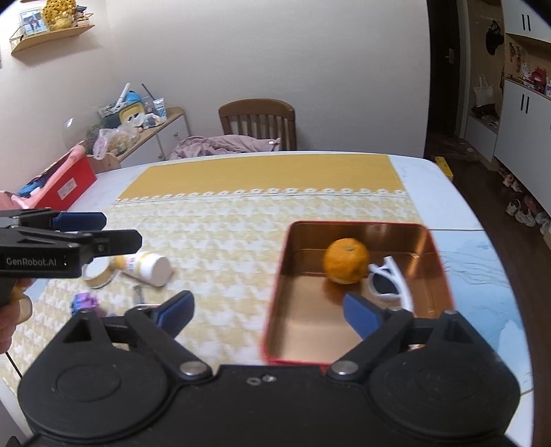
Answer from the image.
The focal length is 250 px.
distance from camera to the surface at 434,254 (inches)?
10.1

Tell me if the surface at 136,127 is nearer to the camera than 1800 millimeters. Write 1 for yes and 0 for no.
1

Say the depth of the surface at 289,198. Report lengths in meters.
0.472

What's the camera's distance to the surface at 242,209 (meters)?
0.467

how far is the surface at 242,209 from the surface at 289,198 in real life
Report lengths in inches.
3.5

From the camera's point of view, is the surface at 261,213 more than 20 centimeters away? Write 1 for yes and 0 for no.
1

